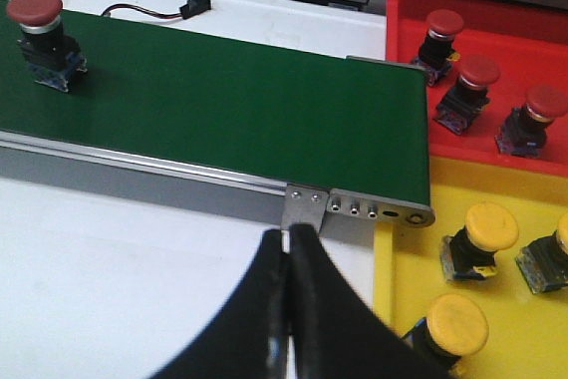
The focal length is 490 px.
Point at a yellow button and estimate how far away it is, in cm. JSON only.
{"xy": [456, 321], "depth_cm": 30.8}
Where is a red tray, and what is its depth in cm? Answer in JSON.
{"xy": [538, 45], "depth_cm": 60.4}
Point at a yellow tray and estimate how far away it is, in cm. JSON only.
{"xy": [547, 337], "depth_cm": 38.1}
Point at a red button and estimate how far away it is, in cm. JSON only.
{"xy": [35, 7], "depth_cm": 36.1}
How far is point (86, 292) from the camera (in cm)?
37.9
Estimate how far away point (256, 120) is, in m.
0.408
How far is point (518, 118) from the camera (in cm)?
46.3
